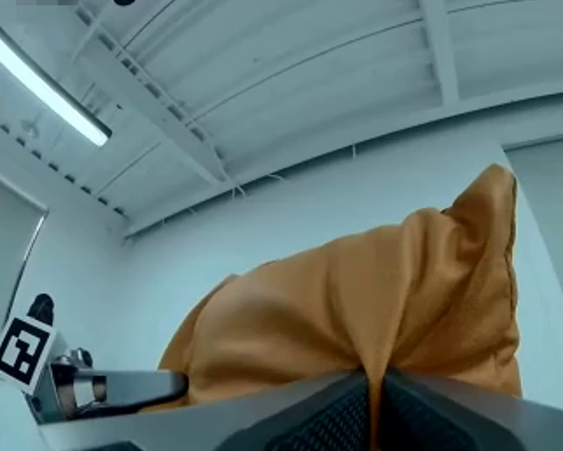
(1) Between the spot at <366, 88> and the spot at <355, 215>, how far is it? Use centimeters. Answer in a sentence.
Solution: The real-world distance between the spot at <355, 215> and the spot at <366, 88> is approximately 89.0cm.
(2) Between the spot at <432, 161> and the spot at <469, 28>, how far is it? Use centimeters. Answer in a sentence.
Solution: The real-world distance between the spot at <469, 28> and the spot at <432, 161> is approximately 88.5cm.
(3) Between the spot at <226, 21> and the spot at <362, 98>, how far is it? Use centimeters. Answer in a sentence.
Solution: The real-world distance between the spot at <362, 98> and the spot at <226, 21> is approximately 100.6cm.
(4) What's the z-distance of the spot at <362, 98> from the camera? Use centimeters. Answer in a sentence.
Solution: The spot at <362, 98> appears at a camera distance of 169.8cm.
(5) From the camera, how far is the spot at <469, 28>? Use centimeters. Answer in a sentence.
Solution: The spot at <469, 28> lies at roughly 110.4cm from the camera.
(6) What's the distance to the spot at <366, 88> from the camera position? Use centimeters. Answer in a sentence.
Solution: The spot at <366, 88> appears at a camera distance of 163.0cm.
